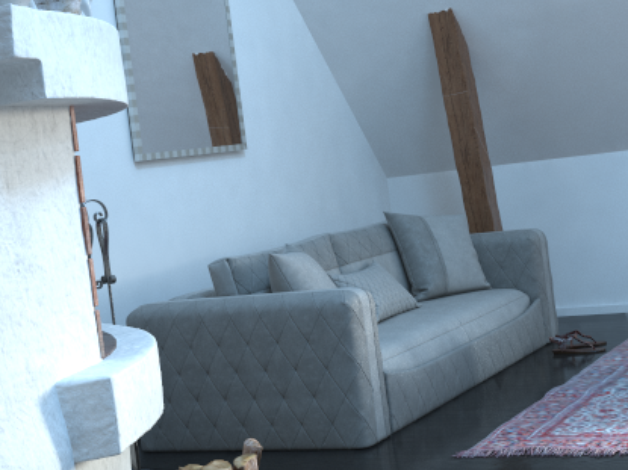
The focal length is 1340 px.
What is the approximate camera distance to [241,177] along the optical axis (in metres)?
7.03

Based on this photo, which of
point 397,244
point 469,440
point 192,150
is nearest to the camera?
point 469,440

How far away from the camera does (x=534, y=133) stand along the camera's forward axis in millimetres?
7931

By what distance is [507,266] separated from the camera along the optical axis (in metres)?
7.16

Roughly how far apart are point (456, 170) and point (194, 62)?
7.52 ft

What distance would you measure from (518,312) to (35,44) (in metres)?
4.11

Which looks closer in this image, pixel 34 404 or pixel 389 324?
pixel 34 404

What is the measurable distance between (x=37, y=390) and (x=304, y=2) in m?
4.65

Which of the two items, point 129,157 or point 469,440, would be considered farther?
point 129,157

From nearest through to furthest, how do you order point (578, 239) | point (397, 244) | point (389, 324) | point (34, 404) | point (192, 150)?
point (34, 404), point (389, 324), point (192, 150), point (397, 244), point (578, 239)

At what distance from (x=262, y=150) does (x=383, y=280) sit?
1209mm

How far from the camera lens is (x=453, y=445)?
201 inches

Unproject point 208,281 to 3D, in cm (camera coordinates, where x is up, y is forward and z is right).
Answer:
(-23, 667, -52)

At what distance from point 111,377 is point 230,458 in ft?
6.57

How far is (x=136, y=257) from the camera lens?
20.3ft

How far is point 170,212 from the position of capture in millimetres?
6436

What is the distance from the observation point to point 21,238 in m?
3.42

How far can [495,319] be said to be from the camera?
6.61m

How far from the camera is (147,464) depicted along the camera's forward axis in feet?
18.0

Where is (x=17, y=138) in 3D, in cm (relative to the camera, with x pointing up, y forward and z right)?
(25, 344, -76)

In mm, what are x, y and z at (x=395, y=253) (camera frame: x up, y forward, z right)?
(-93, 7029, 427)

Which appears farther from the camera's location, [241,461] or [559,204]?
[559,204]

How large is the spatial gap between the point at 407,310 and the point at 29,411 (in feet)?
11.2
